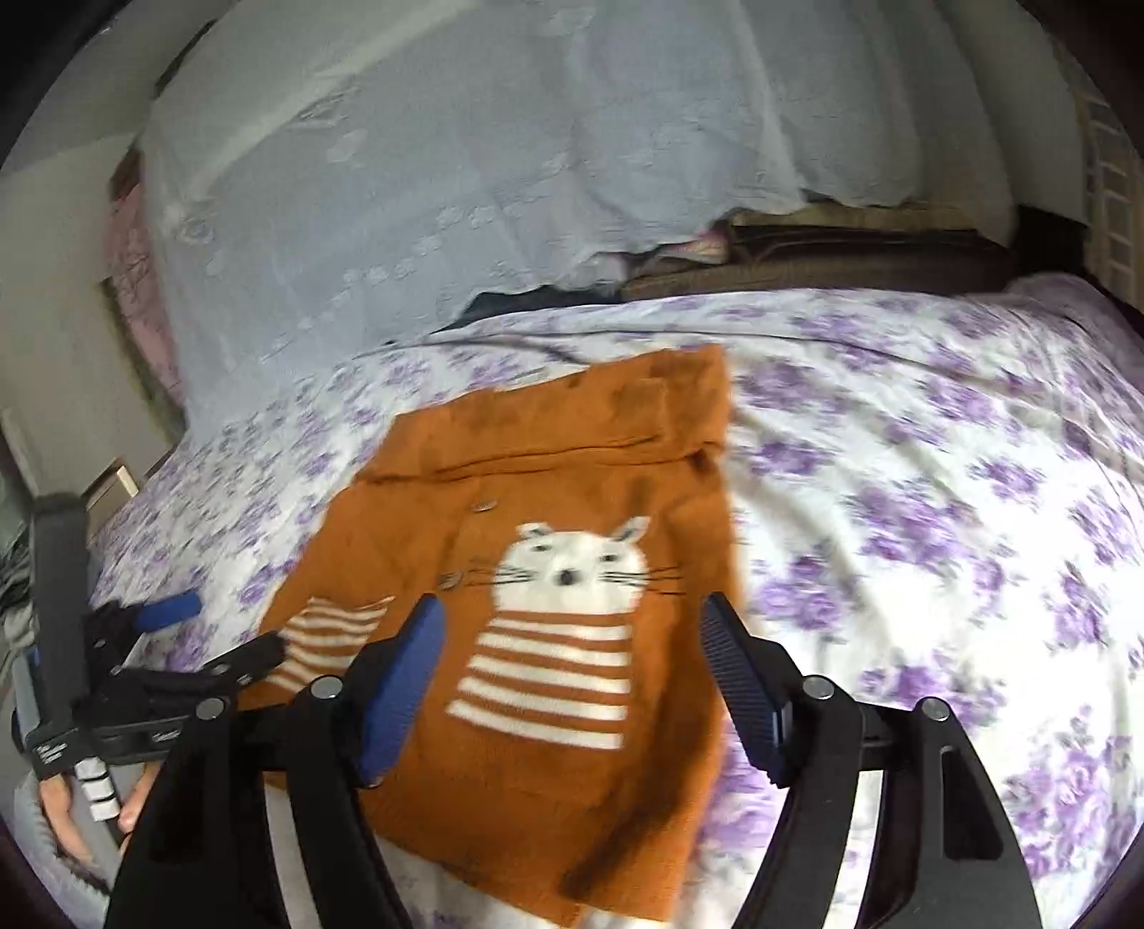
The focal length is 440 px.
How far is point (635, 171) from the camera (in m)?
0.516
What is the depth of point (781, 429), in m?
0.270
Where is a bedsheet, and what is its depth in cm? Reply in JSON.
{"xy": [935, 469], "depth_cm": 19.7}
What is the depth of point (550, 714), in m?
0.158
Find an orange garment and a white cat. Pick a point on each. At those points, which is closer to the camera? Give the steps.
Orange garment: pixel (562, 514), depth ≈ 25.7 cm
White cat: pixel (550, 572), depth ≈ 21.2 cm
Depths: 21.2 < 25.7
Closer to the camera: white cat
